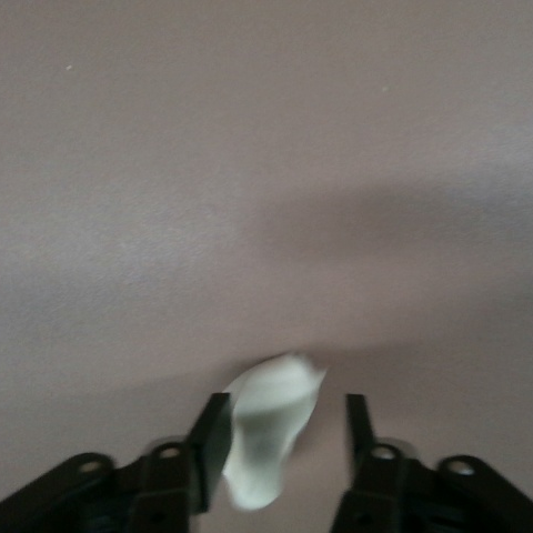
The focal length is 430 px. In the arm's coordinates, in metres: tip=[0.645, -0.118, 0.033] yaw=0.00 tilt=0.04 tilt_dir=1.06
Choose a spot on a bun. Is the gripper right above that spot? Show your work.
Bun: at (270, 428)
Spot straight below the gripper: (288, 415)
Gap right in the picture ≈ -0.007 m
Gap up in the picture ≈ -0.004 m
Picture right, in the arm's axes = (cos(yaw), sin(yaw)) = (cos(0.00), sin(0.00)) = (1.000, 0.000)
Picture up, in the arm's axes = (-sin(yaw), cos(yaw)) = (0.000, 1.000)
Move = gap right × picture right + gap up × picture up = -0.007 × (1.000, 0.000) + (-0.004) × (0.000, 1.000) = (-0.007, -0.004) m
New position = tip + move = (0.645, -0.118) + (-0.007, -0.004) = (0.638, -0.122) m
Distance to move = √((-0.007)² + (-0.004)²) = 0.008 m
Lined up (within 0.02 m)? 0.008 < 0.02, so yes
